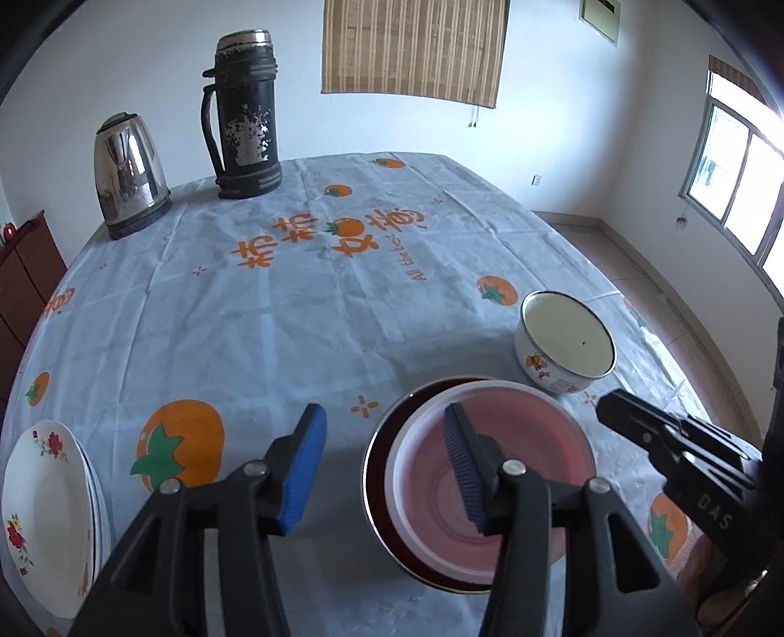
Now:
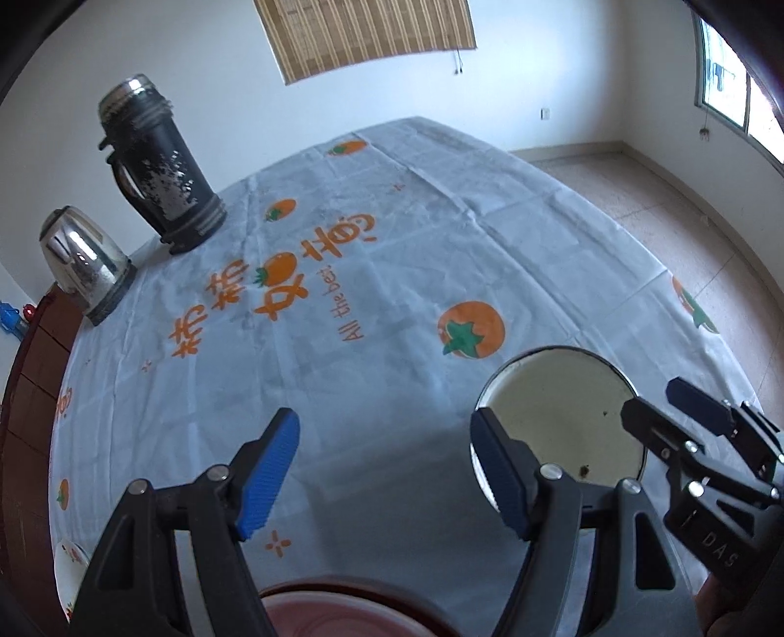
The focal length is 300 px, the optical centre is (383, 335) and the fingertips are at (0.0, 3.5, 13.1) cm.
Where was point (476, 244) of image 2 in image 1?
[495, 248]
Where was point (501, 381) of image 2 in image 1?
[529, 303]
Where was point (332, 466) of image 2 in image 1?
[412, 349]
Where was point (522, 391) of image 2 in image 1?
[541, 313]
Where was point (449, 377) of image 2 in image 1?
[487, 310]
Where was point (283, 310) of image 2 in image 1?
[357, 253]
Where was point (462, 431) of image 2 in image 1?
[500, 340]
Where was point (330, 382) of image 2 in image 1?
[404, 299]
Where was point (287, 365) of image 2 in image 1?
[367, 285]
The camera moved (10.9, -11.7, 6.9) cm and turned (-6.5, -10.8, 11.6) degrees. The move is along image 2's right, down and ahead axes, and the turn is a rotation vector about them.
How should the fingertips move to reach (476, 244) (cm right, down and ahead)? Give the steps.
Same point in image 1: (495, 248)
Lens distortion: too large to triangulate
Depth: about 28.0 cm
Right of the camera: about 9.2 cm
Down from the camera: about -9.0 cm
Offset = (right, down, depth) - fingertips = (9.2, -9.0, 28.0) - (0.0, 3.5, 13.1) = (9.2, -12.5, 14.9) cm
Would closing now pinch that exact spot? no
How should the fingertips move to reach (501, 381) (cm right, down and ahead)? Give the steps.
Same point in image 1: (529, 303)
Lens distortion: too large to triangulate
Depth: about 15.3 cm
Right of the camera: about 6.4 cm
Down from the camera: about 2.5 cm
Offset = (right, down, depth) - fingertips = (6.4, 2.5, 15.3) - (0.0, 3.5, 13.1) = (6.4, -1.0, 2.2) cm
Would closing now pinch that exact spot? no
